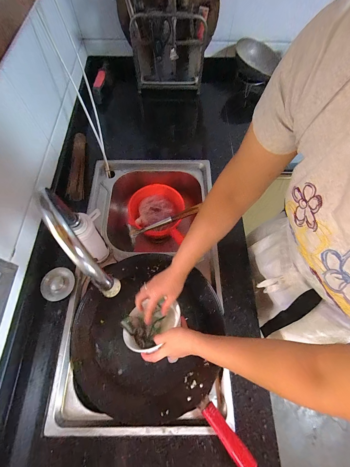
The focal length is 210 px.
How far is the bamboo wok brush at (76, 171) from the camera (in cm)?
72.6
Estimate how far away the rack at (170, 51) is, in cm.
80.9
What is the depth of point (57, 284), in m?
0.552
